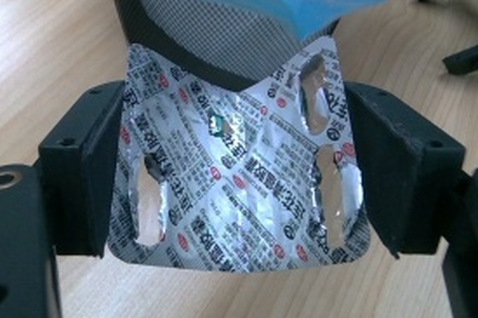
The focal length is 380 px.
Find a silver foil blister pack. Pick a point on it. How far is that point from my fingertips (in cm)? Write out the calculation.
Where the fingertips would meet: at (244, 121), depth ≈ 11.2 cm
Silver foil blister pack: at (244, 153), depth ≈ 10.3 cm
Forward = object depth − fingertip depth = 10.3 − 11.2 = -0.9 cm
Right of the fingertips ≈ -0.1 cm
Down from the fingertips ≈ 0.9 cm
Total distance = √(forward² + right² + down²) = √((-0.9)² + (-0.1)² + 0.9²) = 1.3 cm
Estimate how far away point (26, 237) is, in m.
0.058
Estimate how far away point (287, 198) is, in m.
0.097
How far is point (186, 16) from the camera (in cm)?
26.9
